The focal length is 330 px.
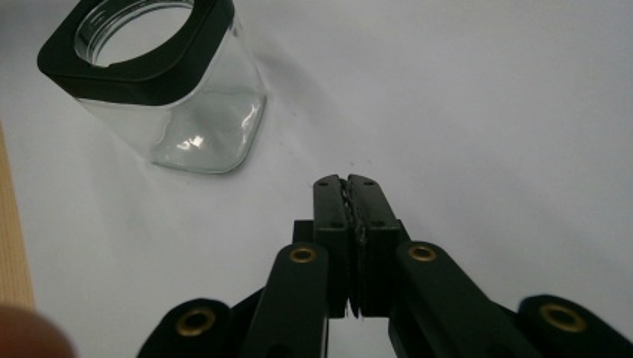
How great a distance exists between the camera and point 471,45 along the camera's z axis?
0.225m

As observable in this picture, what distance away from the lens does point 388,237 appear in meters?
0.075

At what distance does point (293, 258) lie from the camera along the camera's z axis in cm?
6.9

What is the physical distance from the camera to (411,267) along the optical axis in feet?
0.214

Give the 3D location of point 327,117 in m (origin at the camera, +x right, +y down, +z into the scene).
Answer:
(0.008, -0.040, 0.211)

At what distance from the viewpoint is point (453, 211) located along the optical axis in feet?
0.570

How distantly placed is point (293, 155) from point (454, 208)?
0.097 metres

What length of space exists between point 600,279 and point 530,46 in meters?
0.153

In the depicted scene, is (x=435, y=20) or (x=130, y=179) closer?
(x=130, y=179)

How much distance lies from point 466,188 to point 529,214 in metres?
0.033

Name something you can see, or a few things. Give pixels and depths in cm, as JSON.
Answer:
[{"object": "jar", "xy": [153, 82], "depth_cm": 13.6}]

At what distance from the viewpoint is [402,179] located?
0.185 m

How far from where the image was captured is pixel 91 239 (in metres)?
0.192

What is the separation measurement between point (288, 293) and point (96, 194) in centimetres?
20.0

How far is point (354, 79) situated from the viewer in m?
0.223

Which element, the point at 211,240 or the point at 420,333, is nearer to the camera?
the point at 420,333

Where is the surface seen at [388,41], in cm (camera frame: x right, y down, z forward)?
(5.3, -10.0, 23.5)

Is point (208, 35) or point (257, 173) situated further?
point (257, 173)
